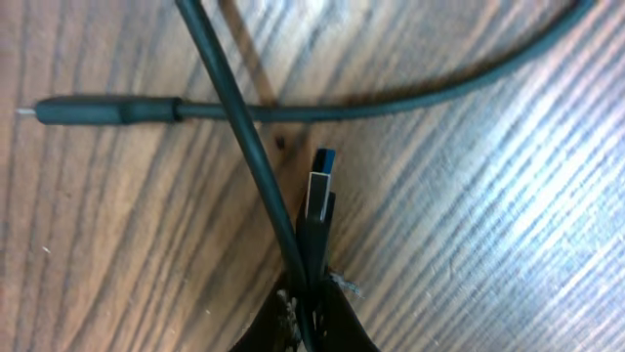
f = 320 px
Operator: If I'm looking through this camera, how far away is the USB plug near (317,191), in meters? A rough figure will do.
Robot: 0.08
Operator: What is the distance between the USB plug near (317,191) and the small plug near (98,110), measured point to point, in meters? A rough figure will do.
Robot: 0.06
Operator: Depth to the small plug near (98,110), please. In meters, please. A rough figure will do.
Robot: 0.08
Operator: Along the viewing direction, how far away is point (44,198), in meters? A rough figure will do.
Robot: 0.10
